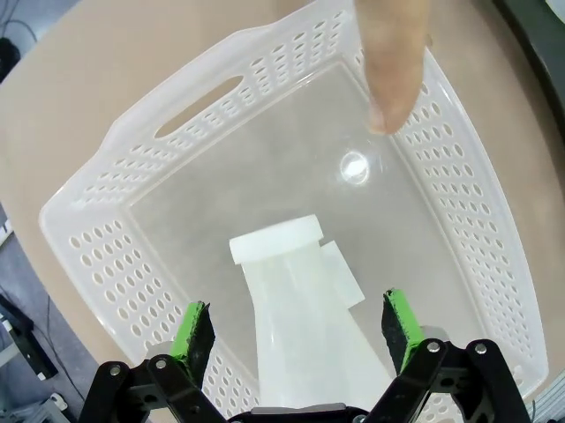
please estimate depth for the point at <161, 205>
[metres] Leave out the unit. 0.210
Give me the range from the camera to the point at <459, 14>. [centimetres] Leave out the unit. 18.9
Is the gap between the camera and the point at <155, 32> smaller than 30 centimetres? yes
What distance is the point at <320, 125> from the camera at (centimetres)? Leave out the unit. 20.3
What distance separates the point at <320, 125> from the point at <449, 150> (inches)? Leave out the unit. 3.3
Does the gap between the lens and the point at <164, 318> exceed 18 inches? no
